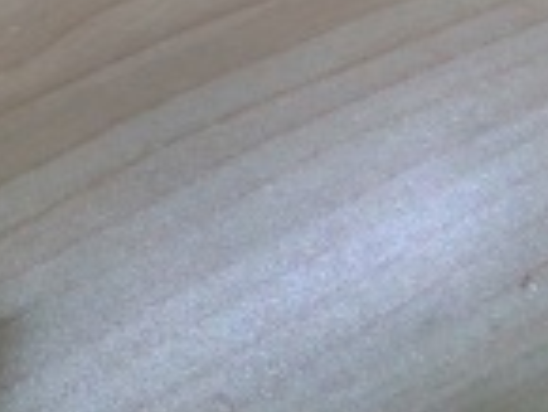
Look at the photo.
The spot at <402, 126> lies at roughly 0.142 m from the camera.
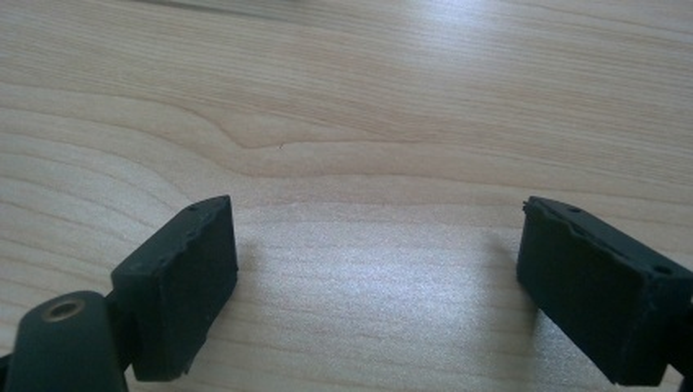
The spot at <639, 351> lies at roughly 0.061 m from the camera.
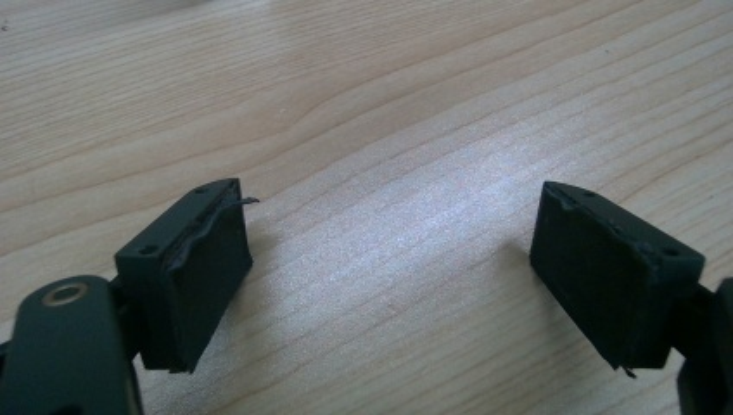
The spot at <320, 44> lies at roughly 0.139 m from the camera.
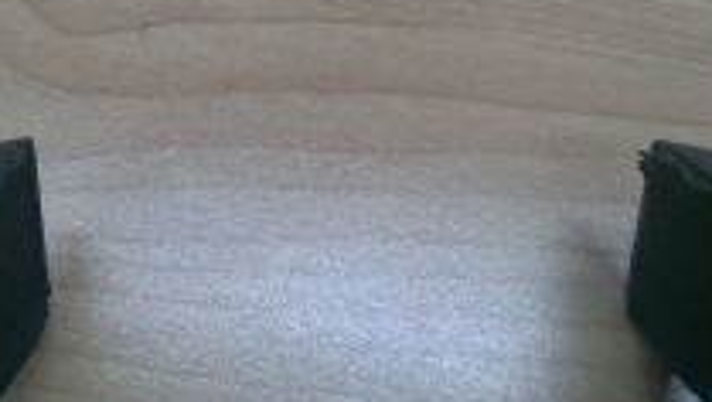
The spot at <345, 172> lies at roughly 0.114 m from the camera.
